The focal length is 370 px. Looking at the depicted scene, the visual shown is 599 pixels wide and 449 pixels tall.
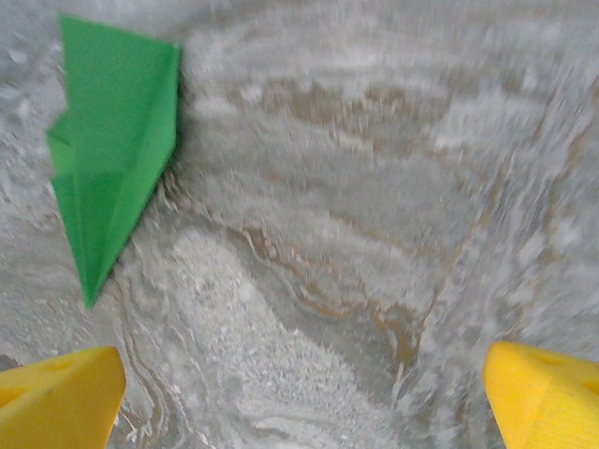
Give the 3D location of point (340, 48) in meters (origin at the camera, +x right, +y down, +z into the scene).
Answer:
(0.026, -0.115, 0.237)

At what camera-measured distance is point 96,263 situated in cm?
26.2

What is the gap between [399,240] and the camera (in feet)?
0.649

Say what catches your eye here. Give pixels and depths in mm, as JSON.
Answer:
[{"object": "plane", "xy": [113, 168], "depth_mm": 264}]

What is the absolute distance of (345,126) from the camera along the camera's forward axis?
223mm

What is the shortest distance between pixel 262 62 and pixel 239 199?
0.101m

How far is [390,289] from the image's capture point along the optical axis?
7.63 inches

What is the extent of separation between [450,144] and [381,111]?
0.045 m

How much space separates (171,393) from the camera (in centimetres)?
22.6

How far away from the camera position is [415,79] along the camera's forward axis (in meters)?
0.214

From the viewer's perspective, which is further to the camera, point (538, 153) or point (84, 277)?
point (84, 277)

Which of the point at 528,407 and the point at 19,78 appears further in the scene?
the point at 19,78

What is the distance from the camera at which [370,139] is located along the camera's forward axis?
0.216m

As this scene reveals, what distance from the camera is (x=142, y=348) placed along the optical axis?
9.49 inches

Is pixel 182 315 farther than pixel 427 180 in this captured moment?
Yes

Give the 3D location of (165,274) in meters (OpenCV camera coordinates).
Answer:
(-0.092, 0.034, 0.247)

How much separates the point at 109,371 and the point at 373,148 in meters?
0.174

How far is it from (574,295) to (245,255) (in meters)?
0.172
